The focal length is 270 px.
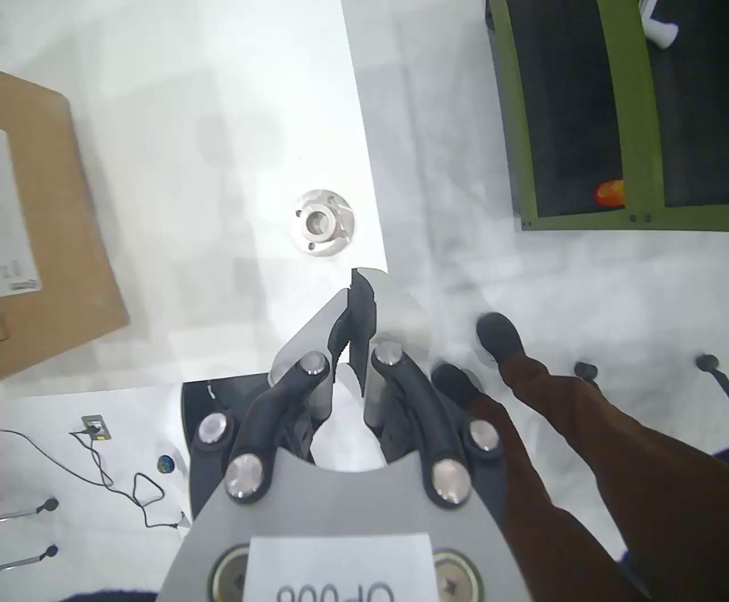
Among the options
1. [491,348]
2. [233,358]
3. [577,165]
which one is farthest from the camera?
[491,348]

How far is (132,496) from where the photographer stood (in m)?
1.101

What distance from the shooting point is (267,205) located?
0.242 metres

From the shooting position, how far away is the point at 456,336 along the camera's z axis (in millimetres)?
866

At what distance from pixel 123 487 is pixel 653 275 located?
7.090 ft

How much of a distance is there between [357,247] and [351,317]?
0.137 meters

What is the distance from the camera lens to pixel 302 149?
0.230m

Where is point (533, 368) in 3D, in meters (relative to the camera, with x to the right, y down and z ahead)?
(0.475, 0.212, 0.724)

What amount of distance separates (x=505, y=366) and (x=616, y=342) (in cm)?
39.4

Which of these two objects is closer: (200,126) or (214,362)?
(200,126)

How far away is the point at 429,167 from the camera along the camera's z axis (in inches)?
30.83

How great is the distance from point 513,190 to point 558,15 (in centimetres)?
41.8

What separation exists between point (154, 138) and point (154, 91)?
40 mm

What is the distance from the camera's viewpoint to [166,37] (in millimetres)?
218

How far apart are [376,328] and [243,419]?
0.048 m

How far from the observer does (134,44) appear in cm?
22.1

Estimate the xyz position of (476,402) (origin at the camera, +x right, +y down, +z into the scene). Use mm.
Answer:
(332, 315, 758)

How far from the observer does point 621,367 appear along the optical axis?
0.835 m

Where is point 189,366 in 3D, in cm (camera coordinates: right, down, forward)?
(-17.8, 8.1, 28.4)

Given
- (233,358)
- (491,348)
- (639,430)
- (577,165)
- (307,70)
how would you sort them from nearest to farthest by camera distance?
(307,70) < (233,358) < (639,430) < (577,165) < (491,348)

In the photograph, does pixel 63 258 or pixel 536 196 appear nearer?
pixel 63 258

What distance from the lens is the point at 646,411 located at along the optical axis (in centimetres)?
85.2

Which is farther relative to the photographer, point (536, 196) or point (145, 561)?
point (145, 561)
